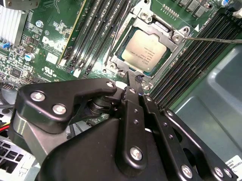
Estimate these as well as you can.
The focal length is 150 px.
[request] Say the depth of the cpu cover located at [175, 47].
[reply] 6.9 in.
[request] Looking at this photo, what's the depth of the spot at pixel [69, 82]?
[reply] 3.5 in.
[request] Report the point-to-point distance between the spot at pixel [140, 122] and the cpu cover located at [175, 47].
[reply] 4.9 in.
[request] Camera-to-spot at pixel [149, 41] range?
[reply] 6.8 in.
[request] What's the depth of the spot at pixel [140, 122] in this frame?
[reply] 3.3 in.
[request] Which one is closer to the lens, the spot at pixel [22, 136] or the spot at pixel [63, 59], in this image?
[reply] The spot at pixel [22, 136].
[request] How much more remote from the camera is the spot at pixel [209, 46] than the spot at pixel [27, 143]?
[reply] 4.4 in.
